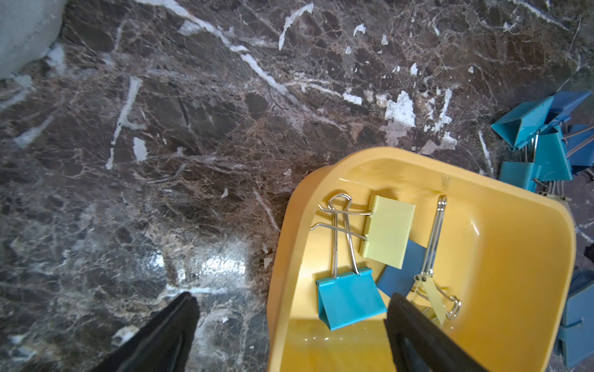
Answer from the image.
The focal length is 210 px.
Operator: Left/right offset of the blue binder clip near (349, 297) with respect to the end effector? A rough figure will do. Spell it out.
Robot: Five centimetres to the right
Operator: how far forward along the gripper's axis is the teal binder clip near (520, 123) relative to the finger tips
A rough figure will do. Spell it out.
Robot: Fourteen centimetres
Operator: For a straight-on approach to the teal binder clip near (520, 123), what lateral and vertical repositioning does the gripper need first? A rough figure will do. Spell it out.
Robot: Twenty-two centimetres to the right, five centimetres up
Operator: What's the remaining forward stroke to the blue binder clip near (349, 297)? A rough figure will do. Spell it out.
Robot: Five centimetres
